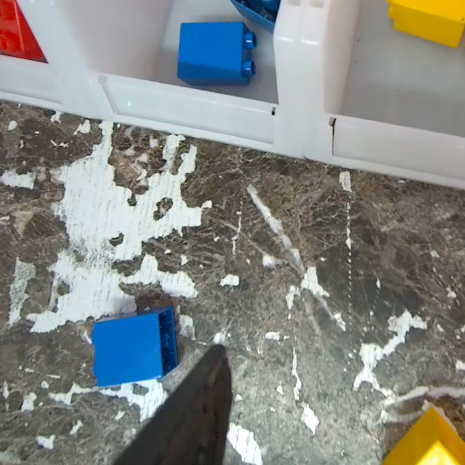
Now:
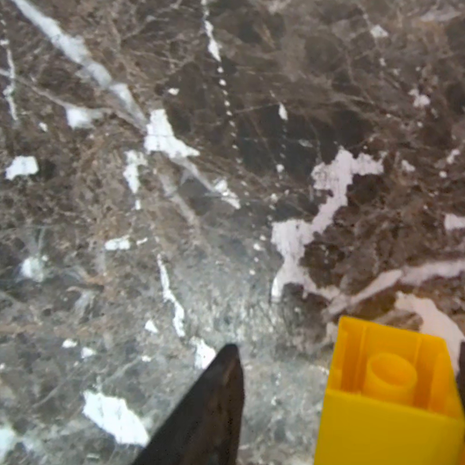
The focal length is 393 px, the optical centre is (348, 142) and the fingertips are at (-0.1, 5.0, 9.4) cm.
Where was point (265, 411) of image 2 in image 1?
[336, 458]
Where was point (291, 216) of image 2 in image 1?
[373, 342]
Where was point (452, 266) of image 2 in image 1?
[457, 391]
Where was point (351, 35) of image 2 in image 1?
[420, 252]
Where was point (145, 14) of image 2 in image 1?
[316, 216]
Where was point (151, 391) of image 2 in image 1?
[271, 430]
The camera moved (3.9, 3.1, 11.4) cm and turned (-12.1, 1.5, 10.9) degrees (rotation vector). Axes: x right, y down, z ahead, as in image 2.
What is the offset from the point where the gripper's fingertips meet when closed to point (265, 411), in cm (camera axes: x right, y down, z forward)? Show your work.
Same point in image 1: (336, 458)
Lens distortion: small
With the camera's turn undone = (336, 458) rotated by (12.1, -1.5, -10.9) degrees = (373, 338)
Parallax in x = 373 - 265 = 108 px
Pixels from centre = 373 - 348 = 25 px
Depth = (focal length * move right - pixels from centre * move ahead) / parallax = (393 * 3.9 - 25 * 11.4) / 108 = (1532.7 - 285) / 108 = 1247.7 / 108 = 11.6 cm
Right of the camera: about -2.4 cm
Down from the camera: about 7.5 cm
Offset = (right, down, depth) - fingertips = (-2.4, 7.5, 11.6) - (-0.1, 5.0, 9.4) = (-2.3, 2.5, 2.2) cm
Between the fingers? no
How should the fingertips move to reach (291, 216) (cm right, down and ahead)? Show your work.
Same point in image 1: (373, 342)
Lens distortion: small
With the camera's turn undone = (373, 342) rotated by (12.1, -1.5, -10.9) degrees = (388, 240)
Parallax in x = 388 - 291 = 97 px
Pixels from centre = 388 - 348 = 40 px
Depth = (focal length * move right - pixels from centre * move ahead) / parallax = (393 * 3.9 - 40 * 11.4) / 97 = (1532.7 - 456) / 97 = 1076.7 / 97 = 11.1 cm
Right of the camera: about -1.6 cm
Down from the camera: about 1.9 cm
Offset = (right, down, depth) - fingertips = (-1.6, 1.9, 11.1) - (-0.1, 5.0, 9.4) = (-1.5, -3.1, 1.7) cm
Between the fingers? no
